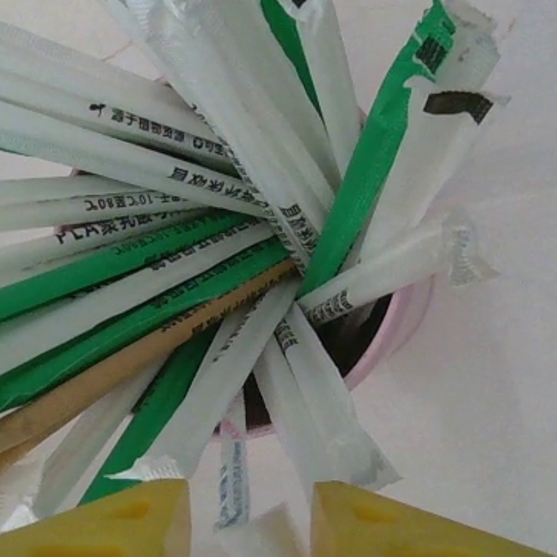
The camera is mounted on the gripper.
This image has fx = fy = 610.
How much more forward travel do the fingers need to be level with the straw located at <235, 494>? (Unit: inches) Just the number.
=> 1.0
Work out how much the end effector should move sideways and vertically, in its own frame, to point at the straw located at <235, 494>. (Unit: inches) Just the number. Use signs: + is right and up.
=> -0.1, -0.9
